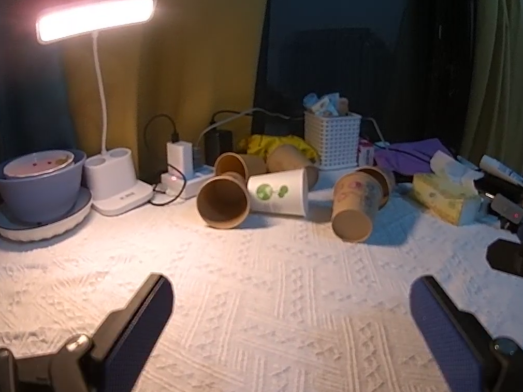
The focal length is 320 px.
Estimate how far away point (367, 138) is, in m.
0.742
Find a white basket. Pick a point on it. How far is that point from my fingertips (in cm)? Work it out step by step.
Where the fingertips would meet: at (288, 277), depth ≈ 13.1 cm
White basket: at (335, 138), depth ≈ 65.4 cm
Ahead = object depth - fingertip depth = 65.4 - 13.1 = 52.3 cm
Right of the fingertips ≈ 9.9 cm
Down from the fingertips ≈ -15.4 cm
Distance = √(ahead² + right² + down²) = √(52.3² + 9.9² + (-15.4)²) = 55.4 cm
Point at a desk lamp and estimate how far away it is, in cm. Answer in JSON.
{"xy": [116, 191], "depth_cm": 46.8}
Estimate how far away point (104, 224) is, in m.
0.403
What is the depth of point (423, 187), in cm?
50.7
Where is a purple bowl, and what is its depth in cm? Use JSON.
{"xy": [39, 198], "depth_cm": 33.1}
